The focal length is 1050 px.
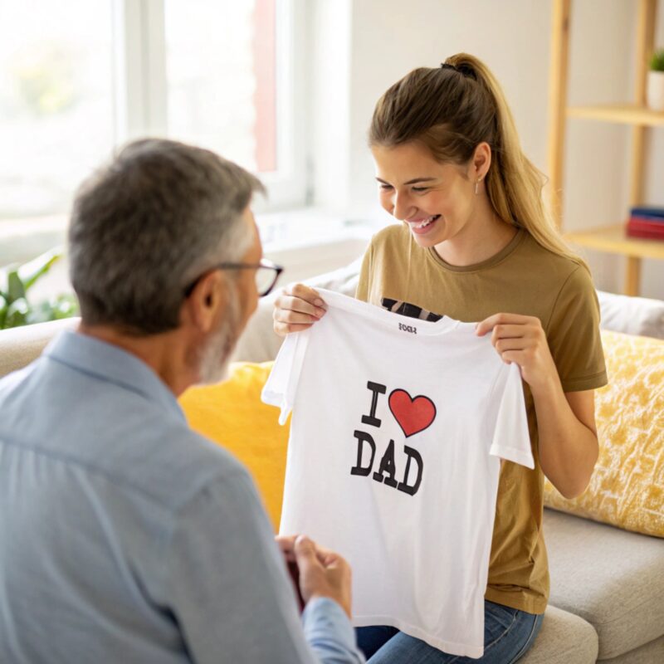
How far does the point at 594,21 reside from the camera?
4211 mm

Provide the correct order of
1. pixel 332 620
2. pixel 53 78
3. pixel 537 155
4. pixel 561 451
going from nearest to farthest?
pixel 332 620 → pixel 561 451 → pixel 53 78 → pixel 537 155

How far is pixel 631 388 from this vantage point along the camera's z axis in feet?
7.57

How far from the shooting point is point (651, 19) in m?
3.83

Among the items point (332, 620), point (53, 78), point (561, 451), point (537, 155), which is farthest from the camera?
point (537, 155)

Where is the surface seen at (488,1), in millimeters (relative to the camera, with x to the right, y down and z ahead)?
(566, -1197, 3785)

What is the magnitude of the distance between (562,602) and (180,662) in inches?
49.9

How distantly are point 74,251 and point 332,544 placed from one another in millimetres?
874

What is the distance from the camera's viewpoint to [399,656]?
1.63 meters

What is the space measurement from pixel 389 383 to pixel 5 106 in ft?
6.22

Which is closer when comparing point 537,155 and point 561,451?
point 561,451

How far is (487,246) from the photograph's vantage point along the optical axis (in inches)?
66.1

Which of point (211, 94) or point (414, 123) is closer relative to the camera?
point (414, 123)

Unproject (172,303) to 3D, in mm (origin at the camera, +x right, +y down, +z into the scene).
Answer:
(-151, -27, 991)

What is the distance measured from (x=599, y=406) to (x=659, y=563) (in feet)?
1.20

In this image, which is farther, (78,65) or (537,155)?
(537,155)

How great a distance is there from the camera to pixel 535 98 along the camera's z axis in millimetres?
4055

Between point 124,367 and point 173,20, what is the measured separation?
260 cm

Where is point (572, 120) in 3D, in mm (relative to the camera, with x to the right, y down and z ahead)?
(985, -866, 4285)

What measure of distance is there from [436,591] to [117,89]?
2200 millimetres

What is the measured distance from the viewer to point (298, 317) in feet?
5.73

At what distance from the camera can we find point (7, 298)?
271cm

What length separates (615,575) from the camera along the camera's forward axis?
2102 mm
